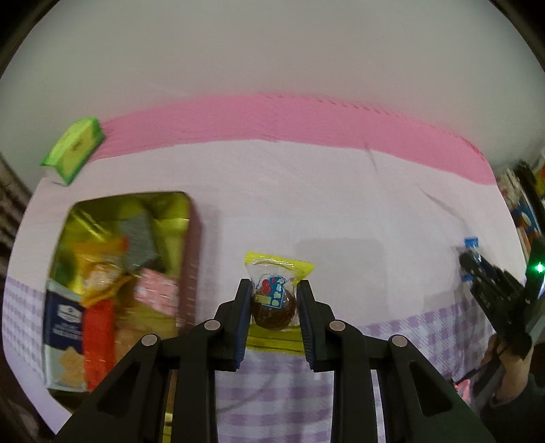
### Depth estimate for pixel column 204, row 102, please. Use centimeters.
33.6 cm

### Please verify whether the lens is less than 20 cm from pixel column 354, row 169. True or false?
false

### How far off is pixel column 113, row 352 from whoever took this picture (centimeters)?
12.5 cm

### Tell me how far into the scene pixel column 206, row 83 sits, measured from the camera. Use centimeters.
31.2 cm

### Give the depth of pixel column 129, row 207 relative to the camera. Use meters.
0.188 m

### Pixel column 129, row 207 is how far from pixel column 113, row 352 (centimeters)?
15.2 cm

